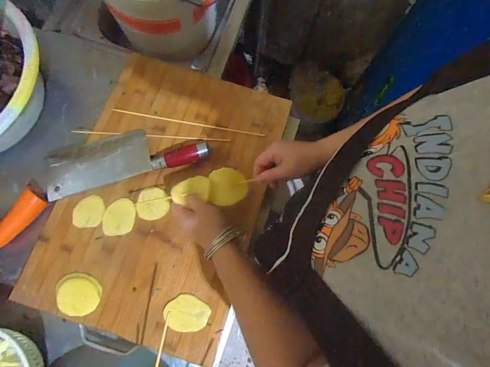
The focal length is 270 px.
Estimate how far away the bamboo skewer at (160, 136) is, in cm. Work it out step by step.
Opposite edges: (71, 131), (231, 140)
Real span ≈ 31.0 cm
Span in pixels = √((231 − 71)² + (140 − 131)²) = 160 px
Distance = focal length × real span ÷ span in pixels = 270 × 31.0 ÷ 160 = 52.3 cm
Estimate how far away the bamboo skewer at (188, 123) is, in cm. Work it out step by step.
Opposite edges: (110, 109), (265, 135)
Real span ≈ 30.9 cm
Span in pixels = √((265 − 110)² + (135 − 109)²) = 157 px
Distance = focal length × real span ÷ span in pixels = 270 × 30.9 ÷ 157 = 53.1 cm
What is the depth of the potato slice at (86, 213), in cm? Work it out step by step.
Opposite edges: (72, 211), (104, 211)
Real span ≈ 5.7 cm
Span in pixels = 104 − 72 = 32 px
Distance = focal length × real span ÷ span in pixels = 270 × 5.7 ÷ 32 = 48.1 cm
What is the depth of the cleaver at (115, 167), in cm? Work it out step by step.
Opposite edges: (45, 187), (207, 143)
Real span ≈ 30.8 cm
Span in pixels = √((207 − 45)² + (187 − 143)²) = 168 px
Distance = focal length × real span ÷ span in pixels = 270 × 30.8 ÷ 168 = 49.5 cm
